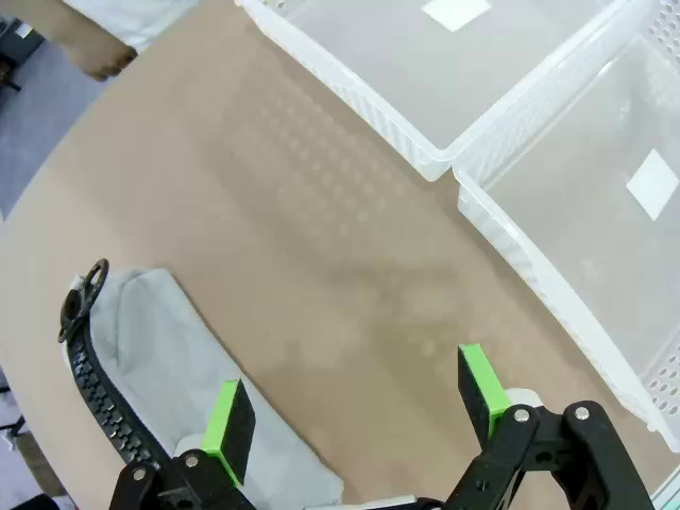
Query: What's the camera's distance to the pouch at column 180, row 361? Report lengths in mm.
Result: 238 mm.
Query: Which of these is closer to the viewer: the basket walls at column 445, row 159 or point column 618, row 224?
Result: The basket walls at column 445, row 159 is nearer.
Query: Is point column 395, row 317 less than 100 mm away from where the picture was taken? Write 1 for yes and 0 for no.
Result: 0
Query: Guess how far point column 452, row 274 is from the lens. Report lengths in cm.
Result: I'd say 23.9 cm.
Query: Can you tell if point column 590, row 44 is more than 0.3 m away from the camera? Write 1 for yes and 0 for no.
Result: 0
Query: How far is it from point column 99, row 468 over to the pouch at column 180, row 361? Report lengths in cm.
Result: I'd say 15.8 cm.
